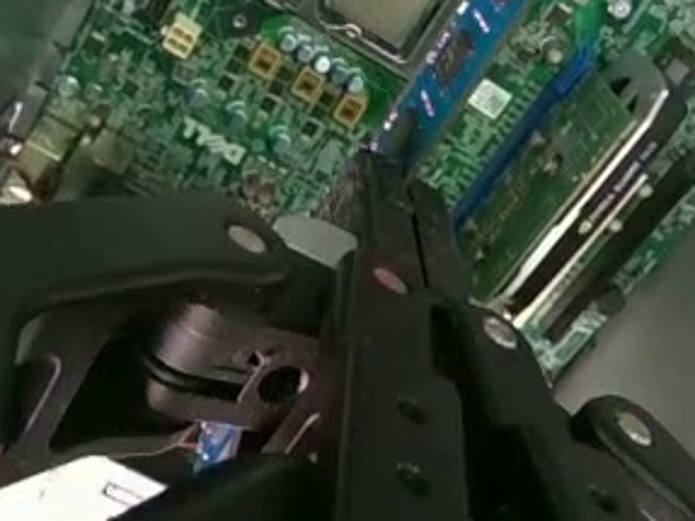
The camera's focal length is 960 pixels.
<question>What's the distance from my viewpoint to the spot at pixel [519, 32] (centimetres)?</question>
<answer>approx. 35.4cm</answer>
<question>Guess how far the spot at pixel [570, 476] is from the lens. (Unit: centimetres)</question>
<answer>approx. 9.9cm</answer>
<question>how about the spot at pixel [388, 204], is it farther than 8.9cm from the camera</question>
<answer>yes</answer>
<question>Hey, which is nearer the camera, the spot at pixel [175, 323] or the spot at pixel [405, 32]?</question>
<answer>the spot at pixel [175, 323]</answer>
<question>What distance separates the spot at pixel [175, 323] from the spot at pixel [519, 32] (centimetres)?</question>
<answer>approx. 27.4cm</answer>
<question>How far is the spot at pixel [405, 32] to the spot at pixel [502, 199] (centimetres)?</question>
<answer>approx. 7.0cm</answer>
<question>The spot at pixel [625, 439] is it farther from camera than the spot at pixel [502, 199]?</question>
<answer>no</answer>
